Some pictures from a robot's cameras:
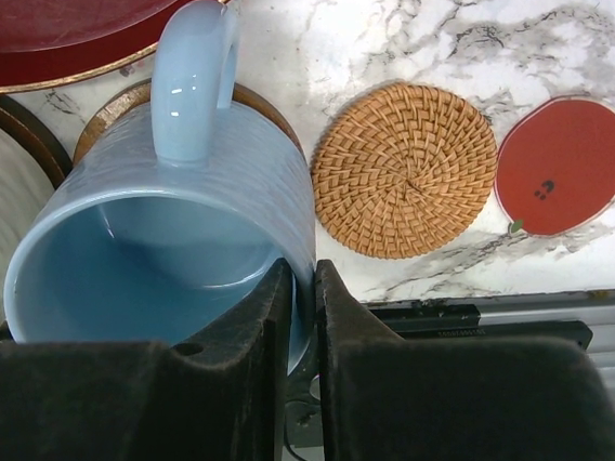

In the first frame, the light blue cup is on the left.
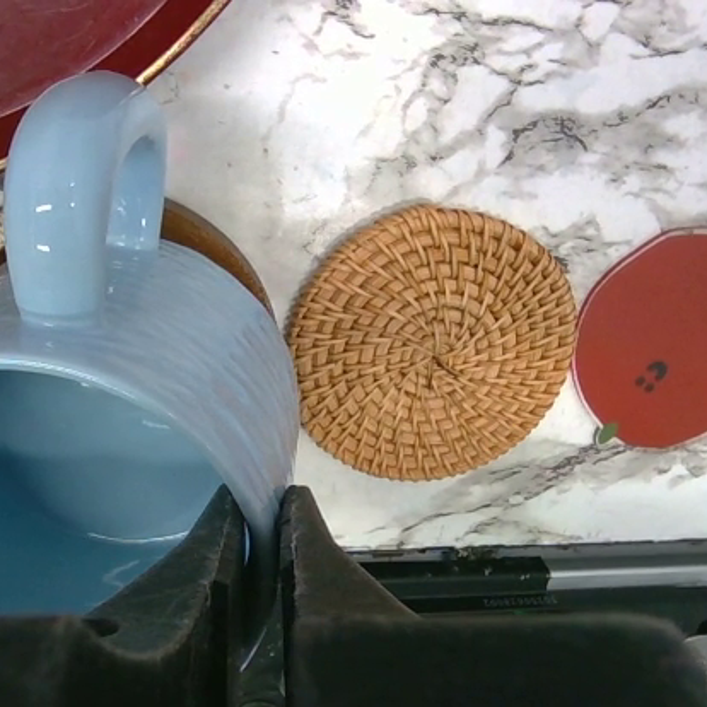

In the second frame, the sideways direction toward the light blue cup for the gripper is left.
